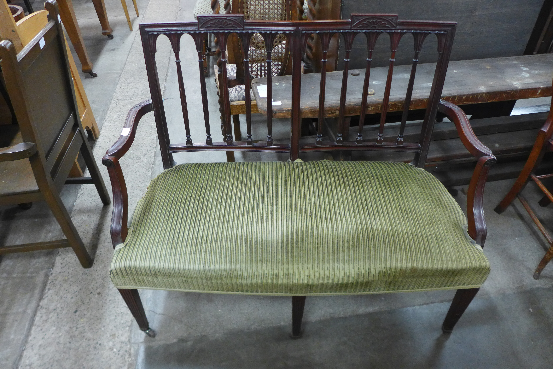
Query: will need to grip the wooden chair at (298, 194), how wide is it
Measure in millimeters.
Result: About 1053 mm across.
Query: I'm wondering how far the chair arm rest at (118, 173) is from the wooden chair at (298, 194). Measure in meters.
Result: They're about 0.525 m apart.
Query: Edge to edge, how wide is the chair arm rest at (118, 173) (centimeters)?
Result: Probably around 6.0 cm.
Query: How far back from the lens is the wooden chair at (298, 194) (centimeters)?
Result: Its depth is about 139.7 cm.
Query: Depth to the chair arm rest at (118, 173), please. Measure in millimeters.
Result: Estimated at 1307 mm.
